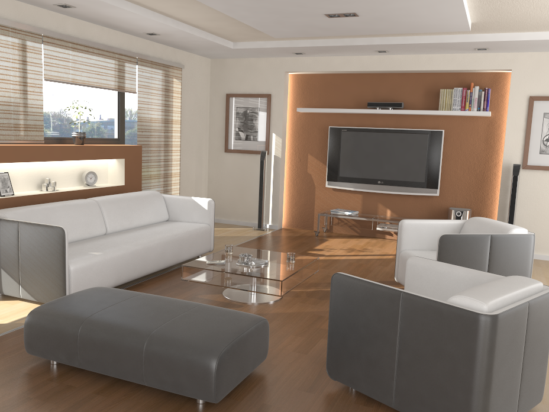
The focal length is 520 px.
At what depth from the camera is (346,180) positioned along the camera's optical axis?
754 cm

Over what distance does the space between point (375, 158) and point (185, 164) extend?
272 centimetres

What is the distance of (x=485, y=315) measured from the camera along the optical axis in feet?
7.41

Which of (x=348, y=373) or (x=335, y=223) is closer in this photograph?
(x=348, y=373)

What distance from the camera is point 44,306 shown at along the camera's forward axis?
3.09 m

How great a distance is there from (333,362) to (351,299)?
1.31 ft

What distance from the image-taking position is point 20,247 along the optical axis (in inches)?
159

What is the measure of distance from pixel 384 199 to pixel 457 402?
206 inches

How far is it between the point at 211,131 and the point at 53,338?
218 inches

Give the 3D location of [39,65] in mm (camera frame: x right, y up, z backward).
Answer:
(-2267, 1355, -5064)

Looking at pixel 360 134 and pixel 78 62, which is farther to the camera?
pixel 360 134

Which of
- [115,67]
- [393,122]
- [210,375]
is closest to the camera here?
[210,375]

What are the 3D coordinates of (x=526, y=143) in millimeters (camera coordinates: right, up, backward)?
(3090, 764, -6423)

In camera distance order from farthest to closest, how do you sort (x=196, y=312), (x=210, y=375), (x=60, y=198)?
(x=60, y=198), (x=196, y=312), (x=210, y=375)

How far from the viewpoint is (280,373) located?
3.08 metres

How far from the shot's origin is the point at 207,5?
5.02 m

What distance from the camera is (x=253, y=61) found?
7.74m

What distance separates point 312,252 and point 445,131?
2.50 m

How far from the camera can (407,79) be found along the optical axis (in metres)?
7.16

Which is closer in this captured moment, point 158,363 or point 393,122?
point 158,363

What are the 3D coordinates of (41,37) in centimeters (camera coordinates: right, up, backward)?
(-224, 162, -506)

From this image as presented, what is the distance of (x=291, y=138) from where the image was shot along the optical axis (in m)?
7.90

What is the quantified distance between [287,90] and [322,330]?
185 inches
